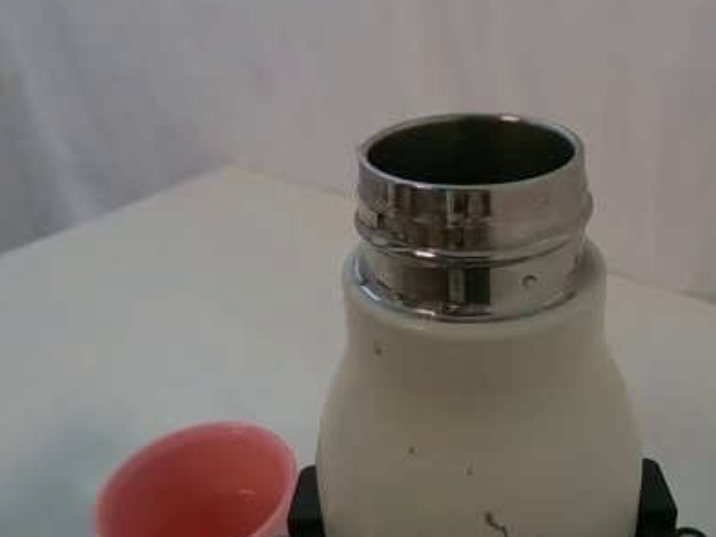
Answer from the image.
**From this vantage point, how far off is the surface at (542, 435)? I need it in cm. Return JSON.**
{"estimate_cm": 12.2}

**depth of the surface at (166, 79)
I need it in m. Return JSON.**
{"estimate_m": 0.767}

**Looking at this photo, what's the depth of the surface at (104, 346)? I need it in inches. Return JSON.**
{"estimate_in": 19.6}

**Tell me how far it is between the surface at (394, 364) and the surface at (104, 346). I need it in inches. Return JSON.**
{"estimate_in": 16.3}

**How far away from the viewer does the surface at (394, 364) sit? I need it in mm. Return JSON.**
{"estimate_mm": 124}

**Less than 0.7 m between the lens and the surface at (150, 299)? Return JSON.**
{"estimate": true}

